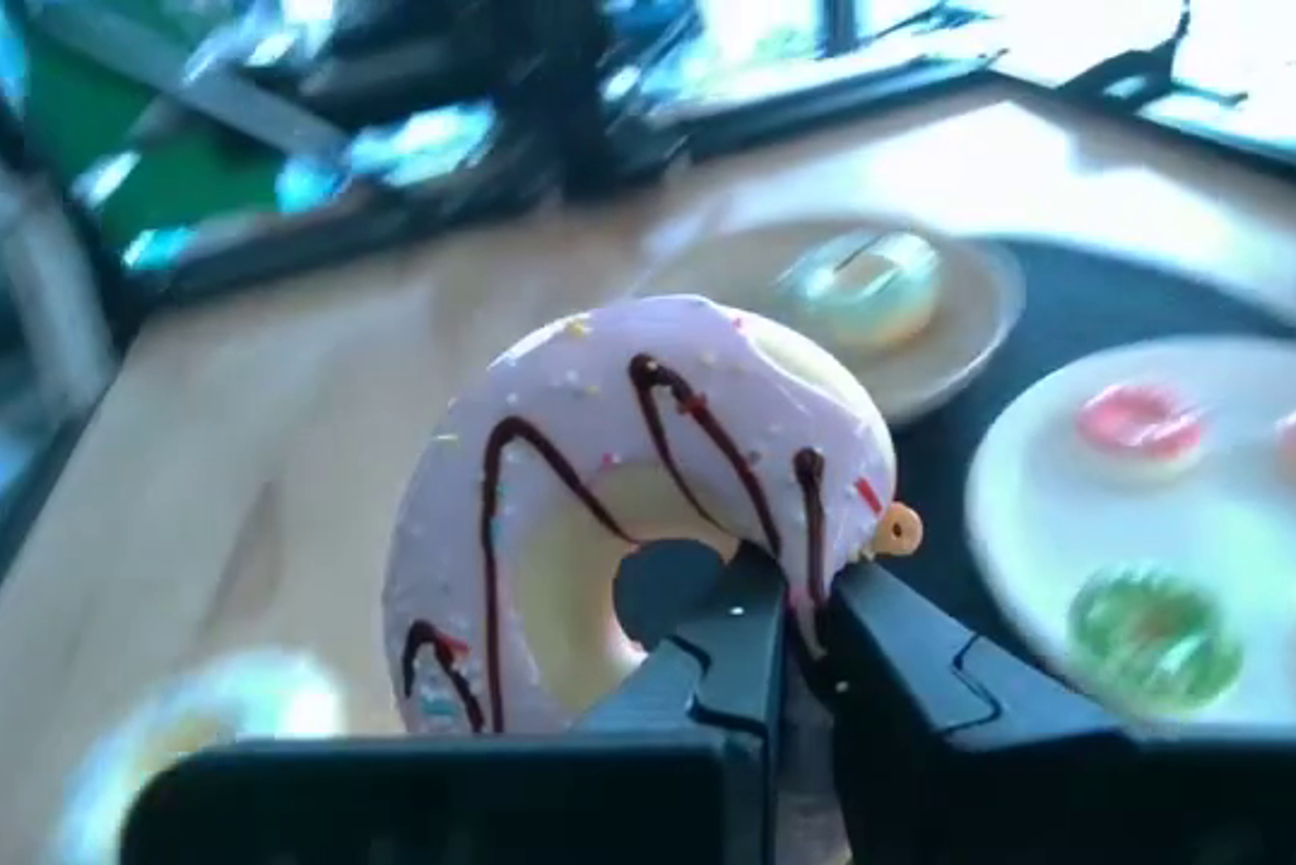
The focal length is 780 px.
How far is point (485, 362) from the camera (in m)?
0.46
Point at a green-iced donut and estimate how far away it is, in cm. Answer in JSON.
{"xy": [1155, 646], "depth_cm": 22.9}
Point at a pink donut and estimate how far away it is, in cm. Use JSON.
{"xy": [1138, 422], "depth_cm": 30.4}
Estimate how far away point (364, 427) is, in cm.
42.7
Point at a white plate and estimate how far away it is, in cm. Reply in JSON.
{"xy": [1229, 526], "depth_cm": 28.1}
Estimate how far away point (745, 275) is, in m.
0.46
